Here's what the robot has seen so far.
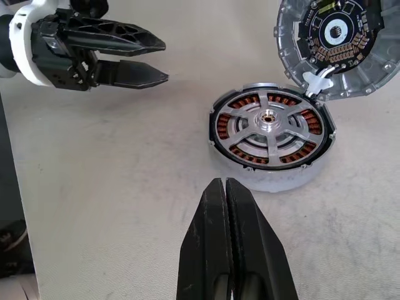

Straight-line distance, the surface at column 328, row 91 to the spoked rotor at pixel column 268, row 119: 1.9 in.
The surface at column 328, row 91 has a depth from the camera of 7.1 in.
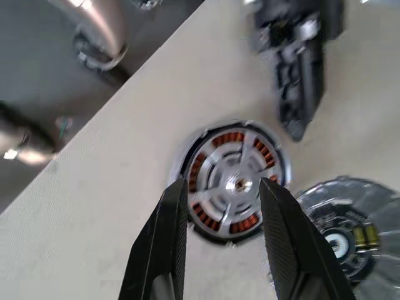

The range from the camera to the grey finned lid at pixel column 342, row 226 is 4.5 in.
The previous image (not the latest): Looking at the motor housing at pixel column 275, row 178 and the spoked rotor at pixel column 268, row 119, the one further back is the spoked rotor.
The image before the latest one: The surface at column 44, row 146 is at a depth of 9.1 in.
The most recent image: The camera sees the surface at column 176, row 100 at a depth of 7.9 in.
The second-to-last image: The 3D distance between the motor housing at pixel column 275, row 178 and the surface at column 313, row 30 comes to 4.3 in.
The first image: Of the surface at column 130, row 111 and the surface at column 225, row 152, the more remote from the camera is the surface at column 130, row 111.
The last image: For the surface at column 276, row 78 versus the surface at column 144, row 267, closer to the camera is the surface at column 144, row 267.
